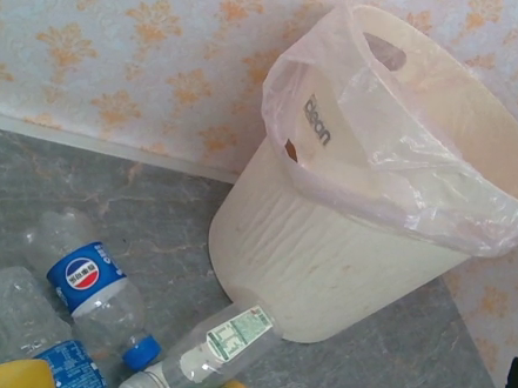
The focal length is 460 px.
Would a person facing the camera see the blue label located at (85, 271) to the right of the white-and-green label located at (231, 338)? yes
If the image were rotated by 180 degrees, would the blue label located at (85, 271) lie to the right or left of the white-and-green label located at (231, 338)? right
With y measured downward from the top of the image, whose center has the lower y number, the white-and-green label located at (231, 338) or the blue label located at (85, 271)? the blue label
